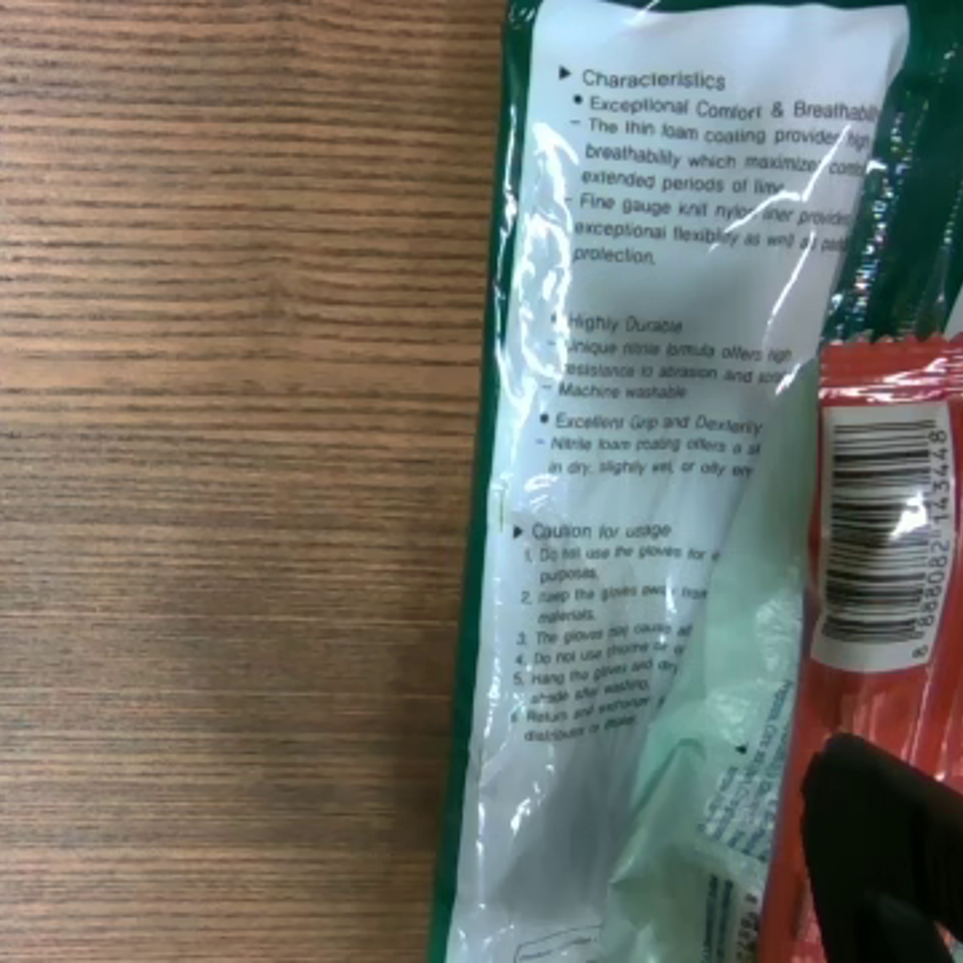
Reading the photo as a north-up map, which of the red pack or the package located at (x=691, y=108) would you reach first when walking in from its northern edge?

the package

If the image were mirrored left-to-right, which side would the red pack be on relative to the package, left or right?

left

If the red pack gets towed away from the middle of the image, which side goes last, left or right?

left

